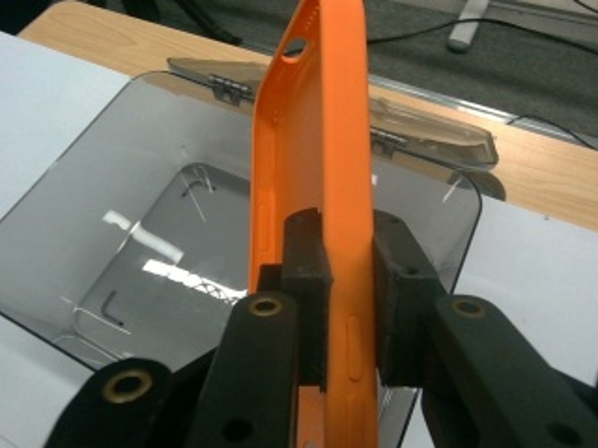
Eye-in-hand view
<question>I'm wondering how far the open box at [180, 245] is from pixel [32, 404]. Report lengths in cm.</question>
<answer>About 14.0 cm</answer>
<question>Could you work out the distance between pixel [542, 215] and pixel [137, 204]? Report lengths in cm.</question>
<answer>About 31.6 cm</answer>
<question>What distance is the open box at [180, 245] from the camera at? Report lengths in cm.</question>
<answer>About 31.2 cm</answer>
